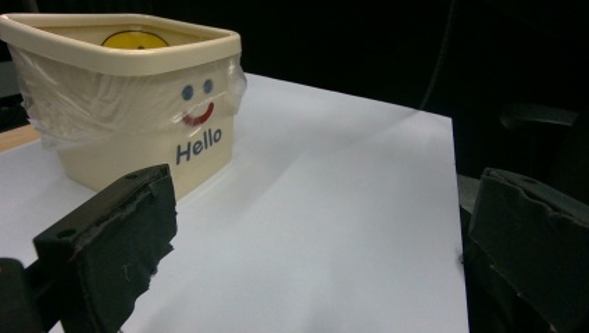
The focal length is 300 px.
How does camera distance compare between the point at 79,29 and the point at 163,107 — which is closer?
the point at 163,107

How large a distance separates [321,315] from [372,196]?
0.165 m

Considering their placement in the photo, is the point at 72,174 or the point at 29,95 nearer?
the point at 29,95

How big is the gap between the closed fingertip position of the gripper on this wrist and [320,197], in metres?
0.218

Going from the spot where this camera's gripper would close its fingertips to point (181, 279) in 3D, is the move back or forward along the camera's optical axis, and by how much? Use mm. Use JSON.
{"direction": "forward", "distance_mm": 111}

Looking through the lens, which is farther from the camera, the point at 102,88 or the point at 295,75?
the point at 295,75

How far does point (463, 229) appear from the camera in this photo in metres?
0.309

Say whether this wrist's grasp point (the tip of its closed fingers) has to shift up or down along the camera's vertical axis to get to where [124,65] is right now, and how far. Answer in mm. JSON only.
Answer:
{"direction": "up", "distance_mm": 81}

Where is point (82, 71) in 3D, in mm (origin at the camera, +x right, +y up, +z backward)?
(-164, 74, -231)

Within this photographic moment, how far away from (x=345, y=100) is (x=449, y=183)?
302 millimetres

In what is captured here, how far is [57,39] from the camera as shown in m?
0.223

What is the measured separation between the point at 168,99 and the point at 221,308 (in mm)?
171

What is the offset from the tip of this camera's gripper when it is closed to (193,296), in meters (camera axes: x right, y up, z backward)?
(-0.081, -0.085, -0.100)

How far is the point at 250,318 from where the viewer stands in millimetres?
204

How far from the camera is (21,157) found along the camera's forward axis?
0.339 m

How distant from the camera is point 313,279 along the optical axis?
0.237 metres

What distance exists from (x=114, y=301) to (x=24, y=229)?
0.267m

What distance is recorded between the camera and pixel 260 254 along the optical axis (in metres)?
0.253

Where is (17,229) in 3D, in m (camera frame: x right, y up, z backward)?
(-0.231, -0.052, -0.250)

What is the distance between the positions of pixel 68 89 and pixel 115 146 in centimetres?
5.7

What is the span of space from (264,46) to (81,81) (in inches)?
31.41

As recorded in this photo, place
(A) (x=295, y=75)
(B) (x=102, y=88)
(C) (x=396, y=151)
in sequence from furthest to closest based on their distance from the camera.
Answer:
(A) (x=295, y=75), (C) (x=396, y=151), (B) (x=102, y=88)

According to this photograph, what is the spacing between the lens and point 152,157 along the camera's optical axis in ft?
0.865

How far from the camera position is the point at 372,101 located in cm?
63.5

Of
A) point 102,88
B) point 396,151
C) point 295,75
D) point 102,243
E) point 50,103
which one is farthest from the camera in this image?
point 295,75

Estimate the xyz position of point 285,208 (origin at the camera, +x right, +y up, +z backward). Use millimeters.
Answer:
(-9, -43, -308)

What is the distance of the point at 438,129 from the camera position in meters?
0.537
